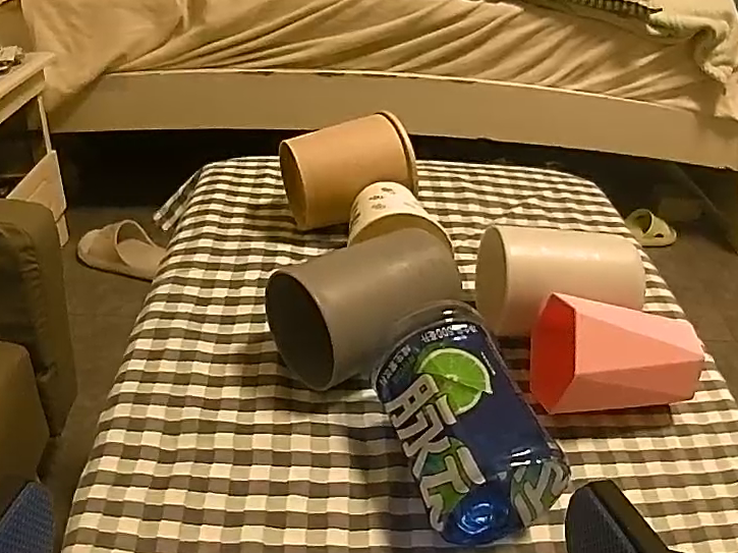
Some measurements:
> Which of the two, the blue bottle at pixel (486, 465) or the brown paper cup at pixel (344, 158), is further from the camera? Format: JSON
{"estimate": "brown paper cup"}
